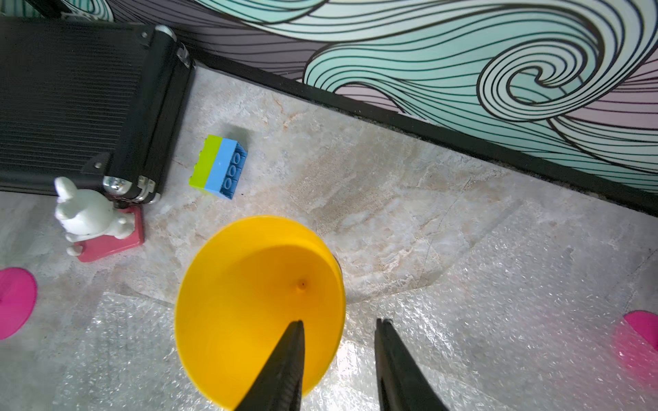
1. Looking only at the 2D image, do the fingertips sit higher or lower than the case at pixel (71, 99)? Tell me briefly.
The fingertips are lower in the 2D image.
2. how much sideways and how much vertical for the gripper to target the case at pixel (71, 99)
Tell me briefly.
Shift 29.9 cm to the left and 7.0 cm up.
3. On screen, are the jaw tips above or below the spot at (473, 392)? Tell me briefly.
The jaw tips appear above the spot at (473, 392) in the image.
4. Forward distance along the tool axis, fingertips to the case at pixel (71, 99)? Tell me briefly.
21.5 cm.
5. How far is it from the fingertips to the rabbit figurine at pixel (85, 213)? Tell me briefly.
About 26.7 cm from the rabbit figurine at pixel (85, 213).
